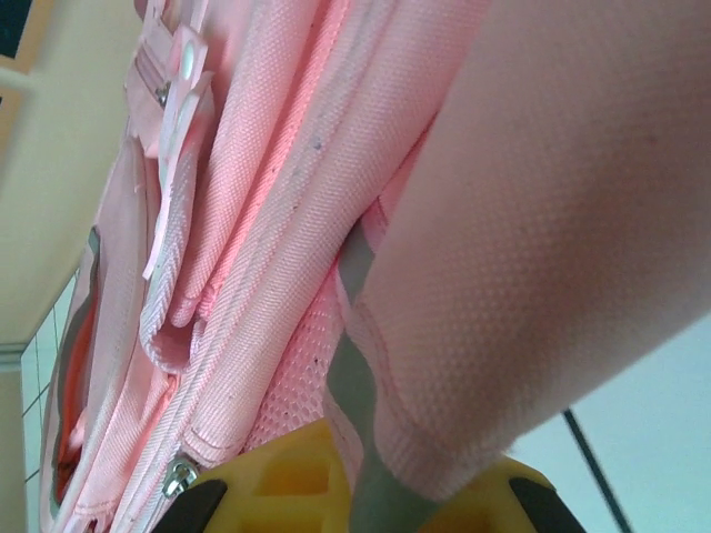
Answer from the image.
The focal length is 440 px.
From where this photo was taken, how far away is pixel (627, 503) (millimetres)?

148 millimetres

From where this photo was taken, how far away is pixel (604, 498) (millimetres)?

153 millimetres

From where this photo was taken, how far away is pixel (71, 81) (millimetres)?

371 millimetres

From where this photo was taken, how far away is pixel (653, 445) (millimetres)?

144 millimetres

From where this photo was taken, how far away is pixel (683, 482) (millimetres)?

139 millimetres

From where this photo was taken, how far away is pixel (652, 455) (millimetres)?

144 millimetres

